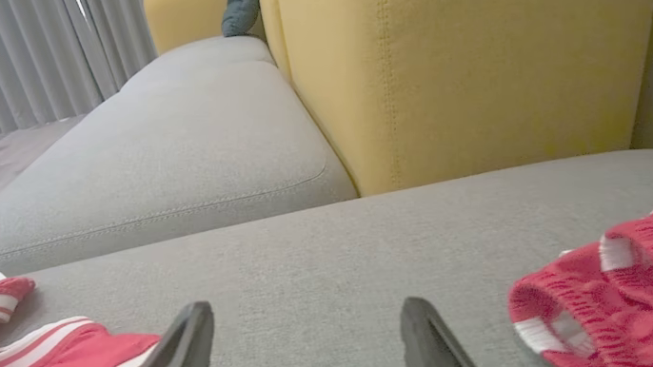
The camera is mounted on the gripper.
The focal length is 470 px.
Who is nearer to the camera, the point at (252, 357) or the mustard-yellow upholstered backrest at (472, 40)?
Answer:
The point at (252, 357)
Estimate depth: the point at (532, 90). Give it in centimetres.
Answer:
51.9 centimetres
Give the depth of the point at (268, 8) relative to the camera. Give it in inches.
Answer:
71.6 inches
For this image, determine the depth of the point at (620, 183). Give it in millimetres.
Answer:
368 millimetres
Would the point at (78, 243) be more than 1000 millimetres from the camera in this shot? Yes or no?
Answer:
No
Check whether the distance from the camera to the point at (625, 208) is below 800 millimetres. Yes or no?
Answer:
Yes
